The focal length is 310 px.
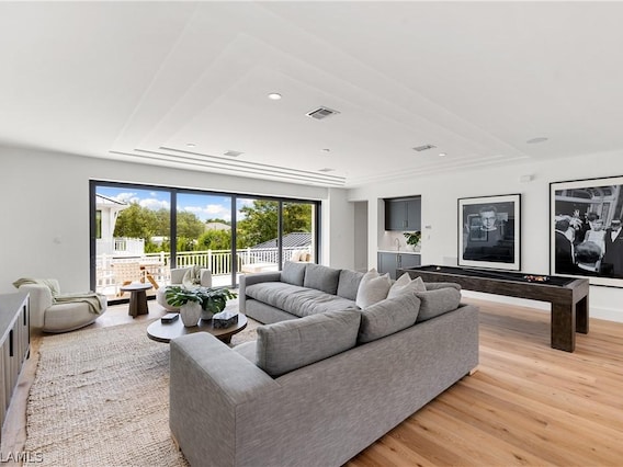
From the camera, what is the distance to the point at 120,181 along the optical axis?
5306 mm

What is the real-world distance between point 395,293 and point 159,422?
2057 mm

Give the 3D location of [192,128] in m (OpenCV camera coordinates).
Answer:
(-1.39, -1.23, 3.69)

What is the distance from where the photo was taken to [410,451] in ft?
6.02

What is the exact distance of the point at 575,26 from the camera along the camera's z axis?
69.8 inches

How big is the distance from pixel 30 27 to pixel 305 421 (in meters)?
2.65

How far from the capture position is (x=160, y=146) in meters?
4.42

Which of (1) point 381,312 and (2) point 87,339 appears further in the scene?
(2) point 87,339

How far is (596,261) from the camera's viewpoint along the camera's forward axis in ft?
15.0

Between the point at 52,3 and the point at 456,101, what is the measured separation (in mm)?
2960

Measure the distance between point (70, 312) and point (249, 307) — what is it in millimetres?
2157

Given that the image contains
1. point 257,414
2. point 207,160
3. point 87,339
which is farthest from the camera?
point 207,160

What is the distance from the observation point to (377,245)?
7.94 meters

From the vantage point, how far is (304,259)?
8.26 metres

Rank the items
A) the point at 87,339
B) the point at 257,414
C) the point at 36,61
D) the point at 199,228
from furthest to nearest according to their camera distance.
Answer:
1. the point at 199,228
2. the point at 87,339
3. the point at 36,61
4. the point at 257,414

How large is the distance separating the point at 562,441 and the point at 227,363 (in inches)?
83.2

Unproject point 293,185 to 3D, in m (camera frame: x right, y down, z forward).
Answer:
(-0.43, -1.15, 7.55)

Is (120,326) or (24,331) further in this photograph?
(120,326)

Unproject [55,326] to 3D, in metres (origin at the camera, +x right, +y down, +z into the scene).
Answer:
(-3.06, 1.11, 3.79)

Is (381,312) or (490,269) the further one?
(490,269)

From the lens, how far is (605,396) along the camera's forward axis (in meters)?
2.44

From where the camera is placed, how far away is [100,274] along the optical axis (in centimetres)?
537

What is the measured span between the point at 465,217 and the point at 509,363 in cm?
354
